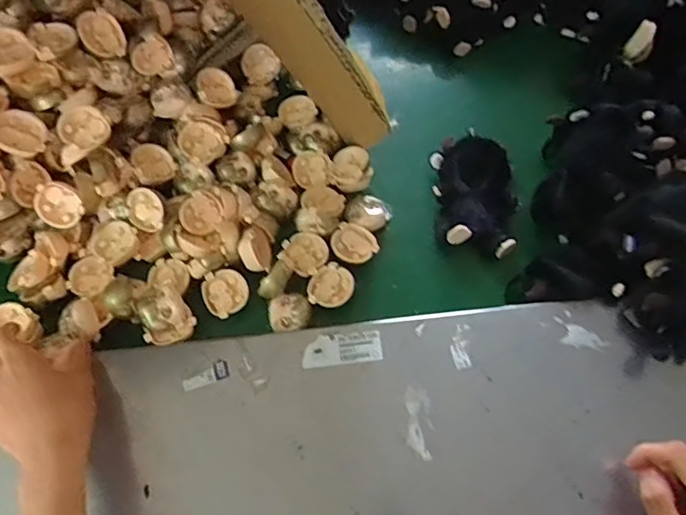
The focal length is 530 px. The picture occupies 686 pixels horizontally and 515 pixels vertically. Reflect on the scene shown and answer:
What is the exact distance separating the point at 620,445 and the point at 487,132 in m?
0.38

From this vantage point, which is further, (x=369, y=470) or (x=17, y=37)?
(x=17, y=37)

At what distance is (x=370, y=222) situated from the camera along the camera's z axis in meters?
0.61

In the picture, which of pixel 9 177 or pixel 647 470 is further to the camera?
pixel 9 177

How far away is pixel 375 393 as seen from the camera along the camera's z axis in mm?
495

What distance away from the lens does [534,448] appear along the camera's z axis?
465mm

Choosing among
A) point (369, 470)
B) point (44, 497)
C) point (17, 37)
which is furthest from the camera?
point (17, 37)

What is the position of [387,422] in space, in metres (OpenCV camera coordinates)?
(0.041, 0.151, 0.482)

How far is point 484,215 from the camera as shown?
1.958 feet

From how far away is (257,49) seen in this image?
0.69 m

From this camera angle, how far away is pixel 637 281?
50.5 cm

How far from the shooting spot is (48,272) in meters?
0.57

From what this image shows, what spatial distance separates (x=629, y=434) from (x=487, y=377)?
5.04 inches

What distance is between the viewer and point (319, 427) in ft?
1.58

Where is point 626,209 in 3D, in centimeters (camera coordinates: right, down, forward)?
(28.3, -4.8, 52.5)

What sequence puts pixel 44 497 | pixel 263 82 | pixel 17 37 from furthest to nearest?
pixel 263 82, pixel 17 37, pixel 44 497

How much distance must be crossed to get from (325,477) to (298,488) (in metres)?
0.03

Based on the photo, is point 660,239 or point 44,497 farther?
point 660,239

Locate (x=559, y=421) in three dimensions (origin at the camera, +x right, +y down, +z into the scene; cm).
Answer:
(19.6, 14.8, 47.6)

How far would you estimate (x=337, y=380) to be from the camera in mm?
503

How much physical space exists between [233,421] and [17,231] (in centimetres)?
32.3

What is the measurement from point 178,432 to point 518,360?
0.33 meters

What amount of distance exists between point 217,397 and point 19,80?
1.255ft
